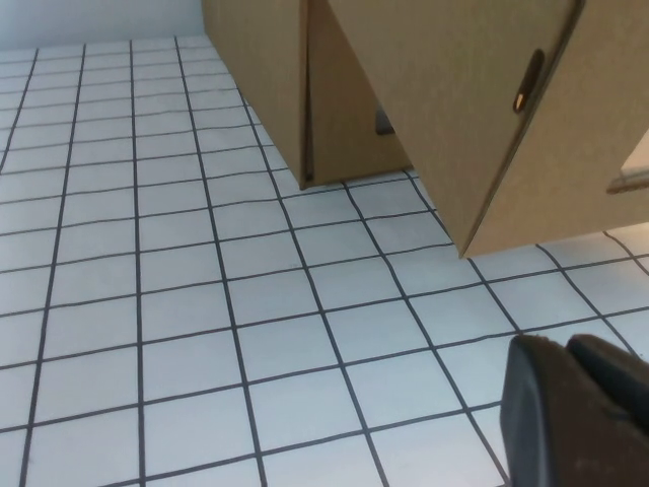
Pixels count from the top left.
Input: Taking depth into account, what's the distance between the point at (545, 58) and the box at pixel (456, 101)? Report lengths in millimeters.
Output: 46 millimeters
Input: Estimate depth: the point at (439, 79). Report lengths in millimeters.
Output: 210 millimeters
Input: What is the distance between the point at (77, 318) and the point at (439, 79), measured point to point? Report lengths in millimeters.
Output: 208 millimeters
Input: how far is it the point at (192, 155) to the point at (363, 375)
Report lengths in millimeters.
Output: 230 millimeters
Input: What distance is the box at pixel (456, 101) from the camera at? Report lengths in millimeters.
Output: 205 millimeters
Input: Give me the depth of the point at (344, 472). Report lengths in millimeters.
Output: 238 millimeters
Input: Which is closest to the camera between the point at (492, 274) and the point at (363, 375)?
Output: the point at (363, 375)
